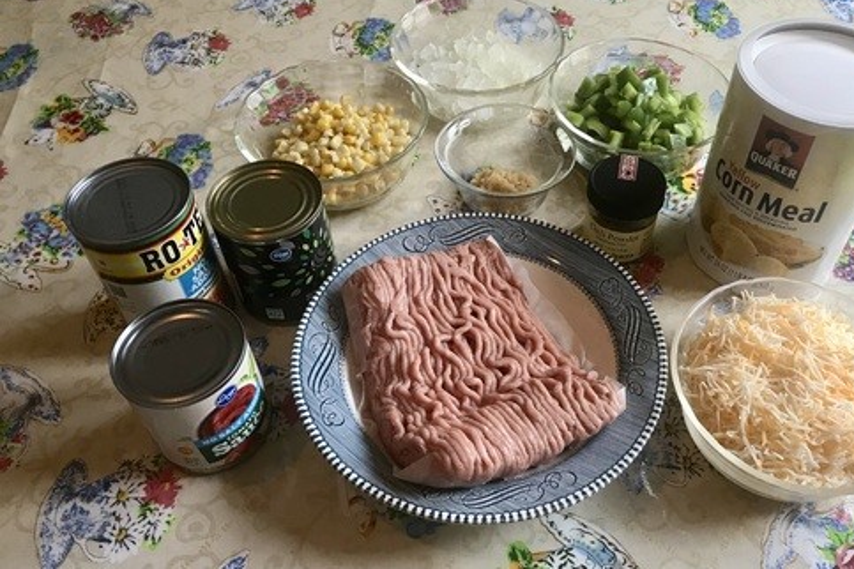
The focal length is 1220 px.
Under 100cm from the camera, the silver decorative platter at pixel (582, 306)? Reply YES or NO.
YES.
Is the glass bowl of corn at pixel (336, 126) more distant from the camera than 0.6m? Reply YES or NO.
YES.
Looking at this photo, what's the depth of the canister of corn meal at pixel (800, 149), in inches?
30.7
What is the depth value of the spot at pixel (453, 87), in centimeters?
99.7
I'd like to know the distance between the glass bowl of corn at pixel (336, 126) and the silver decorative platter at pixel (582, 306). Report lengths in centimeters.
25.3
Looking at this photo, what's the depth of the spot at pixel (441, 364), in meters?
0.793
